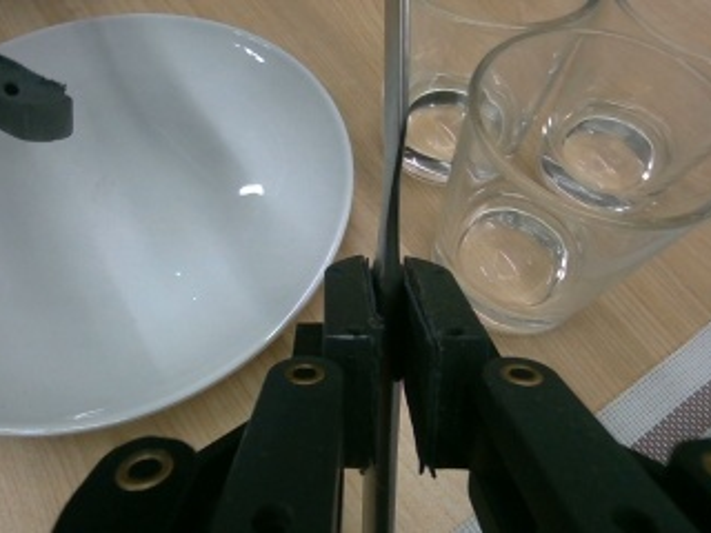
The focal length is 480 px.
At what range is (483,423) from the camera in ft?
0.236

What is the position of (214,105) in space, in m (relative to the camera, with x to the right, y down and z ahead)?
(-0.068, -0.078, 0.230)

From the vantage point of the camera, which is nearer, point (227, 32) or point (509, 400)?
point (509, 400)

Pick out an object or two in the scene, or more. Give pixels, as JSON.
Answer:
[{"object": "metal table knife", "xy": [394, 134]}]

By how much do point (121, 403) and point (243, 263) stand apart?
67 mm

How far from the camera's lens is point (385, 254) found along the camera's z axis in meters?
0.096

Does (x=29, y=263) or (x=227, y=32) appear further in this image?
(x=227, y=32)

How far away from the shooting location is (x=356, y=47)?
26.7 cm

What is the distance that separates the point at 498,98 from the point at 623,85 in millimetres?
46

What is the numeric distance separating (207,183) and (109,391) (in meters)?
0.097

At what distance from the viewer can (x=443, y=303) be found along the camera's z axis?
84mm

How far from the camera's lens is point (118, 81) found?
233mm

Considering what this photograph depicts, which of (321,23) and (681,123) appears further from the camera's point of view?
(321,23)

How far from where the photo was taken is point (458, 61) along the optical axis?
0.231m

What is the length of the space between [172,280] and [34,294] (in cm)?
5.4

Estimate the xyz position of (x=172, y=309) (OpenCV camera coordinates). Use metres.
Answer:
(-0.070, 0.016, 0.181)

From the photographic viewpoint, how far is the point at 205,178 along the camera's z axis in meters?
0.212

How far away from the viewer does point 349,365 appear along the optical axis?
75 millimetres
